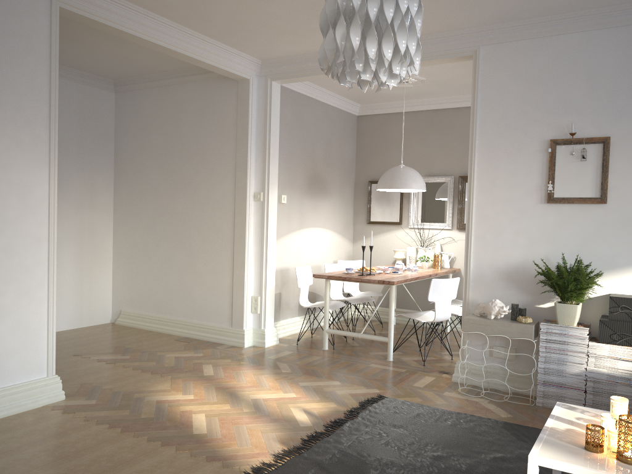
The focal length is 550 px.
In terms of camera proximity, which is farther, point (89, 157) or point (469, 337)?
point (89, 157)

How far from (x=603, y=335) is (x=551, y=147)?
1.38 meters

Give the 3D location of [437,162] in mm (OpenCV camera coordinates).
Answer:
(1486, -1012, 6672)

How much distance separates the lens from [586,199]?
390 centimetres

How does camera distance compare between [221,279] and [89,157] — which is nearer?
[221,279]

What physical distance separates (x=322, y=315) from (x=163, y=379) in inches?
107

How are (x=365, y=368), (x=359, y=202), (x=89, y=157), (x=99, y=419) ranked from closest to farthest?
(x=99, y=419), (x=365, y=368), (x=89, y=157), (x=359, y=202)

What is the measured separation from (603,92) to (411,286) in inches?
139

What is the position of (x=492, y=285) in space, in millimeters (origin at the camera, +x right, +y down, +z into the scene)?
(1377, 311, 4277)

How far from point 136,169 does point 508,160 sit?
4.02 metres

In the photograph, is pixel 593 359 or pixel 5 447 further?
pixel 593 359

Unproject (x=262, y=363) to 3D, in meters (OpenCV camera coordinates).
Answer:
(-0.47, 1.03, 4.80)

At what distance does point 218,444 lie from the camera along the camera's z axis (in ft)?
10.0

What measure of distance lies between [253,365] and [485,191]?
7.89ft

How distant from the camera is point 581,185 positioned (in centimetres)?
394

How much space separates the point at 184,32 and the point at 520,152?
9.27 ft

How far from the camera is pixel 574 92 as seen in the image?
3.95 m

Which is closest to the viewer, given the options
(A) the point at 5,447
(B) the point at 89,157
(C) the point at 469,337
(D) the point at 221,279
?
(A) the point at 5,447

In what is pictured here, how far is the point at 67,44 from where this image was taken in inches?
195

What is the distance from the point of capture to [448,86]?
6.00 meters

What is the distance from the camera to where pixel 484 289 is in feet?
14.1

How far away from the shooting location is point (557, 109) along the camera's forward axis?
4.01m

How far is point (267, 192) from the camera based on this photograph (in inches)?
212
